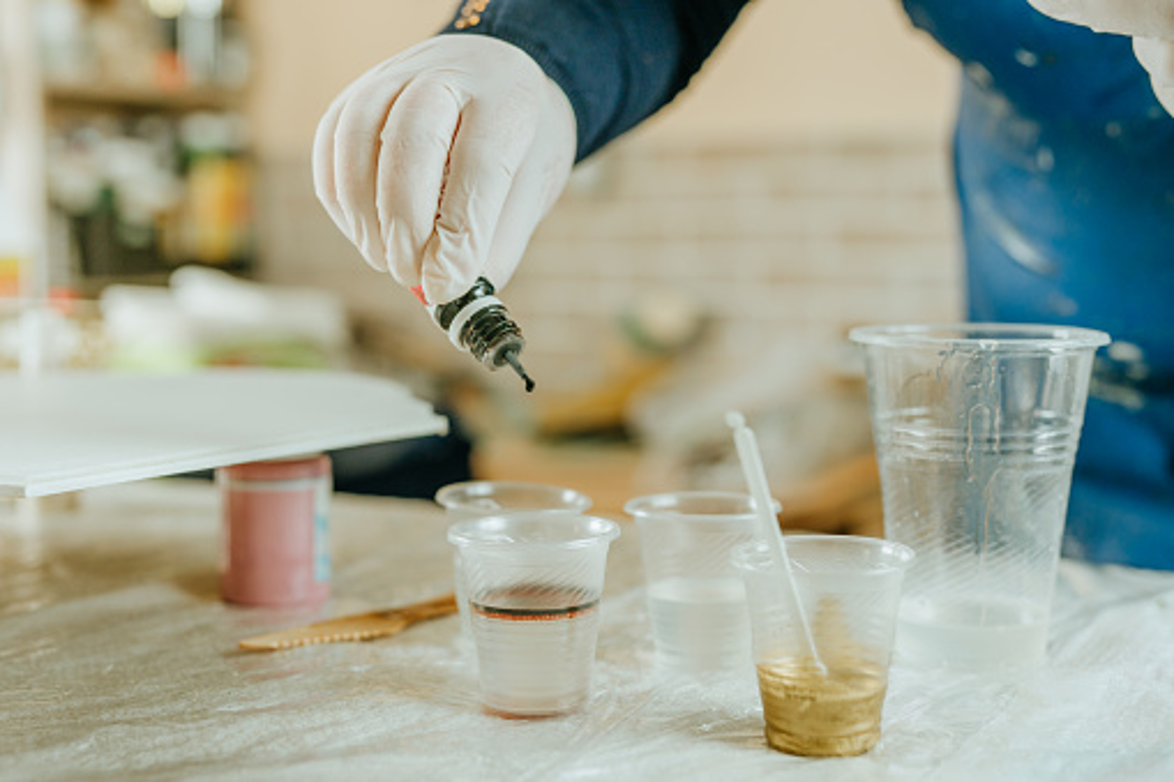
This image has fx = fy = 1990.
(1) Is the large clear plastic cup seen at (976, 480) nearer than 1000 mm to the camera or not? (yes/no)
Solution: Yes
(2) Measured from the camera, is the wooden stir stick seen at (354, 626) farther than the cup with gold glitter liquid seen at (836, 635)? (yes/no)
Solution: Yes
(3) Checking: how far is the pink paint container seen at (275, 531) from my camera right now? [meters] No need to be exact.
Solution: 0.92 m
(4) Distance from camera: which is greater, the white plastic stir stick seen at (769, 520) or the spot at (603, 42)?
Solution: The spot at (603, 42)
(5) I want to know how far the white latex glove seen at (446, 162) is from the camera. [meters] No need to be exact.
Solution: 0.83 m
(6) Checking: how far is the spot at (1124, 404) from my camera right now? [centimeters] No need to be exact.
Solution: 109 cm
